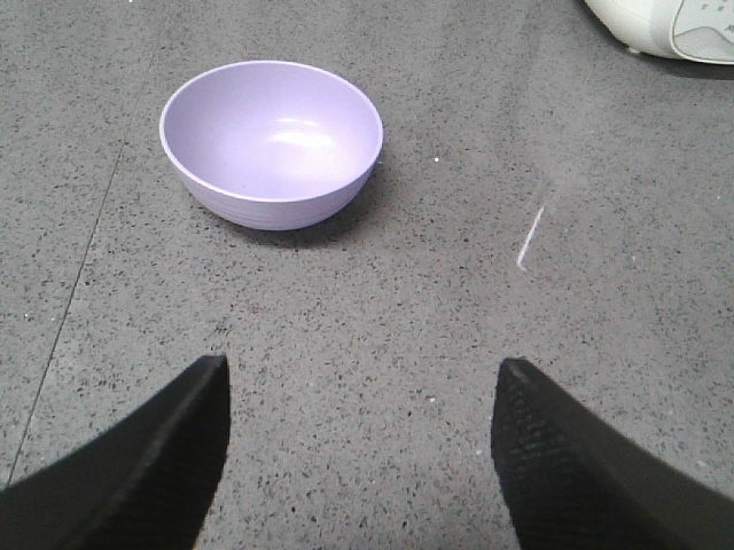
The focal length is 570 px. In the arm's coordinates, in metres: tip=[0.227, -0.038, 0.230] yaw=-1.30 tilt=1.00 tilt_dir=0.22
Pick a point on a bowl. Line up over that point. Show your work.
Bowl: pixel (273, 142)
Where the gripper would land: (328, 543)
Error right in the picture: about -0.050 m
Error up in the picture: about 0.254 m
Picture right, in the arm's axes = (cos(yaw), sin(yaw)) = (cos(-1.30), sin(-1.30)) = (0.267, -0.964)
Picture up, in the arm's axes = (-sin(yaw), cos(yaw)) = (0.964, 0.267)
Move = error right * picture right + error up * picture up = -0.050 * (0.267, -0.964) + 0.254 * (0.964, 0.267) = (0.232, 0.116) m
New position = tip + move = (0.227, -0.038) + (0.232, 0.116) = (0.459, 0.078) m
Distance to move = sqrt(0.232^2 + 0.116^2) = 0.259 m
Lined up before the move (within 0.02 m)? 0.259 >= 0.02, so no
